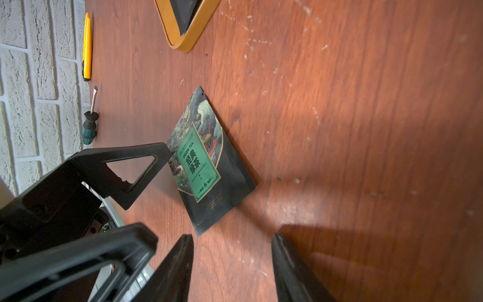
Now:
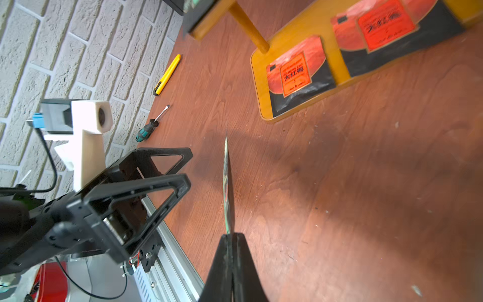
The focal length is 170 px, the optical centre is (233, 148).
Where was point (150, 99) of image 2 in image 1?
[87, 89]
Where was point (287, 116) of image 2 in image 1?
[205, 27]
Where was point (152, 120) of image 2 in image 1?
[87, 113]
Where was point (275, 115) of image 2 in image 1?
[182, 32]
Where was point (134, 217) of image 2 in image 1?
moved
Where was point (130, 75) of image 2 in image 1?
[48, 66]
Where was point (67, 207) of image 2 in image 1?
moved
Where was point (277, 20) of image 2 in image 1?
out of view
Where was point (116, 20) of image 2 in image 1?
out of view
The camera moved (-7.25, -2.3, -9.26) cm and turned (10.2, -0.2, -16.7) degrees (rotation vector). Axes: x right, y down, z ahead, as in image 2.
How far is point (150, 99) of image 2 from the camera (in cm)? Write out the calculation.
Match in image 1: (87, 89)
Lens distortion: small
Corrected for the turn = (87, 89) rotated by (-10.2, 0.2, 16.7) degrees = (115, 85)
Shift in x = 115 - 150 = -35 px
Pixels from centre = 115 - 233 = -118 px
Depth = (focal length * move right - pixels from centre * move ahead) / shift = (170 * (-7.25) - (-118) * (-9.26)) / (-35) = (-1232.5 - 1092.68) / (-35) = -2325.18 / (-35) = 66.4 cm
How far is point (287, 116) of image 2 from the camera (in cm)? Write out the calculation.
Match in image 1: (205, 27)
Lens distortion: small, but non-square pixels can throw off triangulation
Estimated depth: about 23.3 cm
